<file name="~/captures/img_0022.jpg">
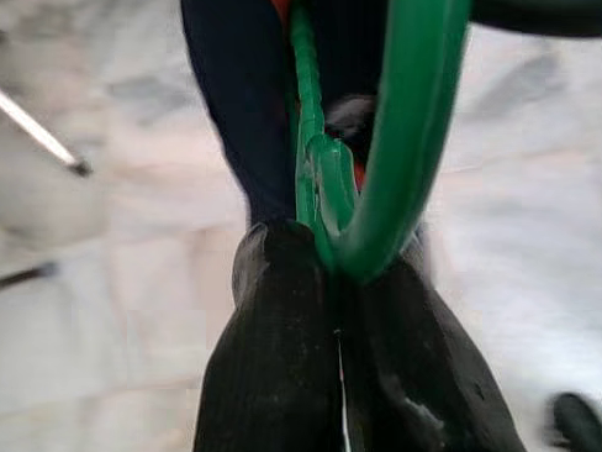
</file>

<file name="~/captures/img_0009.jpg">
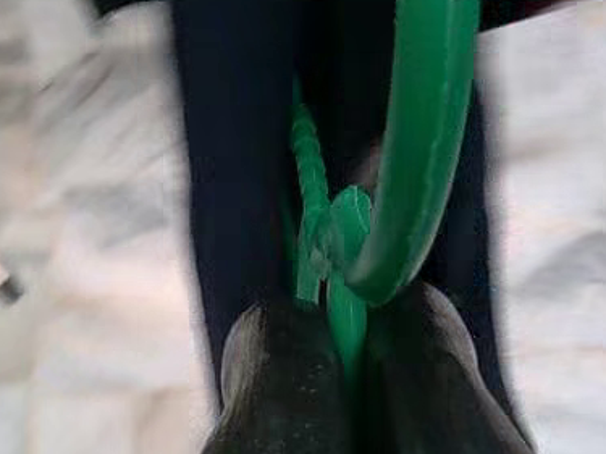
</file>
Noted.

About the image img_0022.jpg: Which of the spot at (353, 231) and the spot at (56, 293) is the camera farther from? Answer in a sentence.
Of the two, the spot at (353, 231) and the spot at (56, 293), the farther is the spot at (56, 293).
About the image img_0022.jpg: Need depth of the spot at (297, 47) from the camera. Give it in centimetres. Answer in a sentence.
The image puts the spot at (297, 47) at a depth of 12.7 centimetres.
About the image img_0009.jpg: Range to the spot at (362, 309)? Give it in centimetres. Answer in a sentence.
Looking through the camera, the spot at (362, 309) is about 7.8 centimetres away.
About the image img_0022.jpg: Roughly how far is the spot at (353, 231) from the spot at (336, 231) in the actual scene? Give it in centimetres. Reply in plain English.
Straight-line distance, the spot at (353, 231) to the spot at (336, 231): 0.6 centimetres.
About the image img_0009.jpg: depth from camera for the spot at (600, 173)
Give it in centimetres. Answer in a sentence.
The distance from the camera to the spot at (600, 173) is 101.6 centimetres.
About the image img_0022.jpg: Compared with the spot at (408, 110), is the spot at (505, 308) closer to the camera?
no
